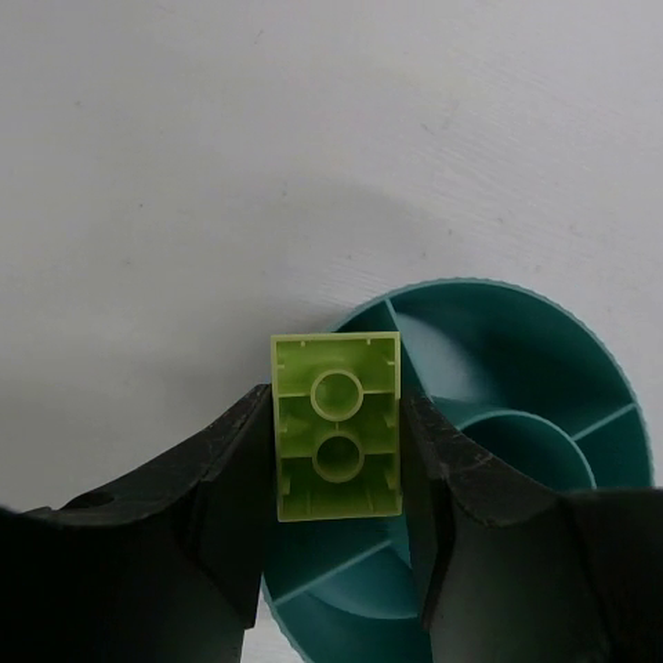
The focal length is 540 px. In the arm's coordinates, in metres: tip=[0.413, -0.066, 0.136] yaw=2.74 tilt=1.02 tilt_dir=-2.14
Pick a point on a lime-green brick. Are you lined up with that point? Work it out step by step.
Lime-green brick: pixel (337, 445)
Spot straight below the gripper: (336, 398)
Offset right in the image: about -0.003 m
Offset up in the image: about -0.012 m
Image right, in the arm's axes = (cos(yaw), sin(yaw)) = (cos(2.74), sin(2.74)) = (-0.920, 0.391)
Image up, in the arm's axes = (-sin(yaw), cos(yaw)) = (-0.391, -0.920)
Move = offset right * image right + offset up * image up = -0.003 * (-0.920, 0.391) + (-0.012) * (-0.391, -0.920) = (0.007, 0.010) m
Goal = tip + move = (0.413, -0.066) + (0.007, 0.010) = (0.420, -0.056) m
Distance to move = sqrt(0.007^2 + 0.010^2) = 0.012 m
Lined up (within 0.02 m)? 0.012 < 0.02, so yes
